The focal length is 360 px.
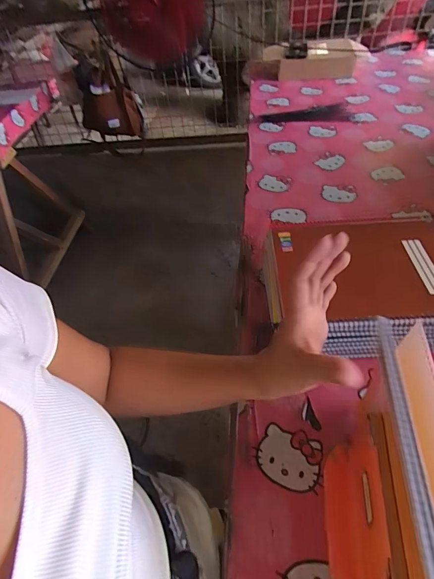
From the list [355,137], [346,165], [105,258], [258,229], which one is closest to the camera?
[258,229]

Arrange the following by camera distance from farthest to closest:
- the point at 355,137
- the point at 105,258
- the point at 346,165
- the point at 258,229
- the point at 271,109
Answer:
the point at 105,258, the point at 271,109, the point at 355,137, the point at 346,165, the point at 258,229

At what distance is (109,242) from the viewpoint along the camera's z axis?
194.1 cm

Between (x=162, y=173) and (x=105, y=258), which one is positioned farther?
(x=105, y=258)

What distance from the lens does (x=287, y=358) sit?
12.26 inches

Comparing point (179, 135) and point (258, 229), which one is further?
point (179, 135)

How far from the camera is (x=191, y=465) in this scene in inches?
19.99

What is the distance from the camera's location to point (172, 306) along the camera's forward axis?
195.9cm

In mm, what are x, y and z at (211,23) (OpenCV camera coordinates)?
(-18, -945, 1280)

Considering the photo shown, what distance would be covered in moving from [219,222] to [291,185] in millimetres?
958

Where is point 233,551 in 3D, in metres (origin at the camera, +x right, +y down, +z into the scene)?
(0.018, 0.287, 0.395)

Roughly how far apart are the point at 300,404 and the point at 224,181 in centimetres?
136.5

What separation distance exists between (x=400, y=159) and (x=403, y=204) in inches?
7.10

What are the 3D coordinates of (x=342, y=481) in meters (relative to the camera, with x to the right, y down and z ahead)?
(0.150, 0.229, 0.431)

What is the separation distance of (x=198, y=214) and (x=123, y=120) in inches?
21.68

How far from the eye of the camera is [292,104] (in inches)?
46.74

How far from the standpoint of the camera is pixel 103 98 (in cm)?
147.6

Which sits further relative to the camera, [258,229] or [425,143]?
[425,143]

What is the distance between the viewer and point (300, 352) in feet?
0.997

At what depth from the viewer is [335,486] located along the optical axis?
429 millimetres

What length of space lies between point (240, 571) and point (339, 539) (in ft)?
0.368

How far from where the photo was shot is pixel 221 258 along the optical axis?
6.127 ft

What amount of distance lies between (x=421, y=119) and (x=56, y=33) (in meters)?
1.335
